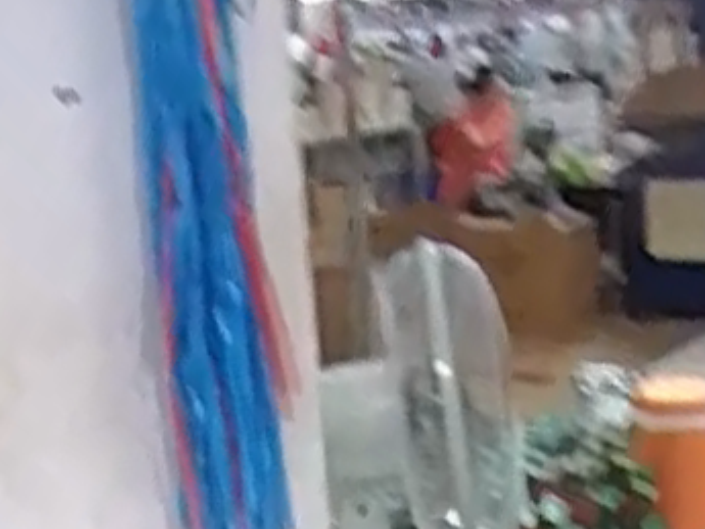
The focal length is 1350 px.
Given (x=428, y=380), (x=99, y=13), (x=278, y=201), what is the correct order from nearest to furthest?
1. (x=99, y=13)
2. (x=278, y=201)
3. (x=428, y=380)

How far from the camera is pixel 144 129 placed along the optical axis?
1.129m

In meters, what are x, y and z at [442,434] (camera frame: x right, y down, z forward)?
(0.098, 0.184, 1.457)

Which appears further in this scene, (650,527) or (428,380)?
(650,527)

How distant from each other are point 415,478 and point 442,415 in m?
0.119

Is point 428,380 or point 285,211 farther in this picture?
point 428,380

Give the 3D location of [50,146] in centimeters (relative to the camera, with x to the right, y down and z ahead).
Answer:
(-24.8, -9.7, 112.6)

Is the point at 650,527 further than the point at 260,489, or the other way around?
the point at 650,527

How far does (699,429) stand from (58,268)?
3.706 ft

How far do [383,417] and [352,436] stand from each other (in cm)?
4.6

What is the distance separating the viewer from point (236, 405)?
1.189 meters

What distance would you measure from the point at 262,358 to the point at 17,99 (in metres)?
0.303

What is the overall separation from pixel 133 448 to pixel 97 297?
0.137 metres

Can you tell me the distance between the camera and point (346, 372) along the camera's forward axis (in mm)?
1517

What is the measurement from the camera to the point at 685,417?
1953 mm

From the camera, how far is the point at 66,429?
1158mm

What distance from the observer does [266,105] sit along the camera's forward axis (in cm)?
121.2

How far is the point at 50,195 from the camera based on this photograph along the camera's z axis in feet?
3.725

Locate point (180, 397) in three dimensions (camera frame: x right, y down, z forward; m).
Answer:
(-0.149, 0.116, 1.179)

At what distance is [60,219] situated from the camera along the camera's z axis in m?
1.142

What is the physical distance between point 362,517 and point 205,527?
0.351 metres

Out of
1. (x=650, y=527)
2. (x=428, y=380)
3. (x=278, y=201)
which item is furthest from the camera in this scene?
(x=650, y=527)

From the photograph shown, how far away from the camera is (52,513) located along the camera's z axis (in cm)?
115.5
